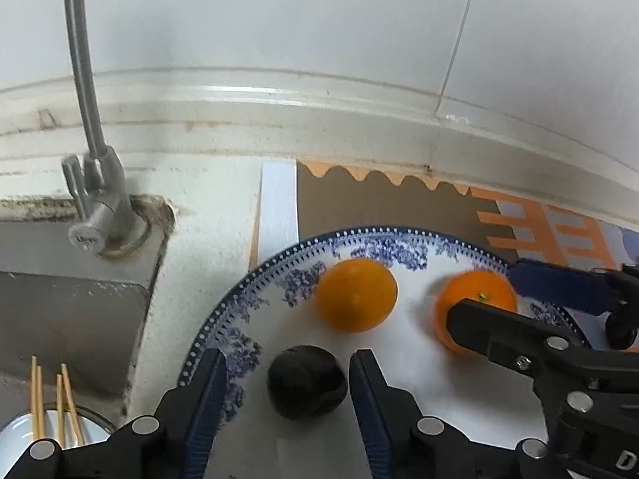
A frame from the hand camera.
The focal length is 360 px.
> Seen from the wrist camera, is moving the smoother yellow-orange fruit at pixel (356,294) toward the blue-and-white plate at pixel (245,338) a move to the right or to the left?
left
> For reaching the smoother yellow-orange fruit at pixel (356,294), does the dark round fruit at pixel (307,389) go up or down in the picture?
up
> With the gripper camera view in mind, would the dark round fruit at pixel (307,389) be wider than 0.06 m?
no
